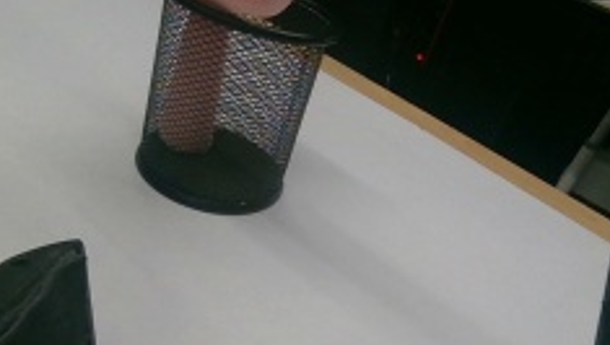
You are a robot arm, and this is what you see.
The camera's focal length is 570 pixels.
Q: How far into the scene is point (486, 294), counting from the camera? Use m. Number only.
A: 0.301
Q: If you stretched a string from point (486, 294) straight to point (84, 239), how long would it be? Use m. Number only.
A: 0.206
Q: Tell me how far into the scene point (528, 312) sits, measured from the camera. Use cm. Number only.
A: 29.8
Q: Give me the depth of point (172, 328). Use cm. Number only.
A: 21.6
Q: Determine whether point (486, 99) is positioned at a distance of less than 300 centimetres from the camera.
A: Yes
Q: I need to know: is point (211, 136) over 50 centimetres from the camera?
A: No
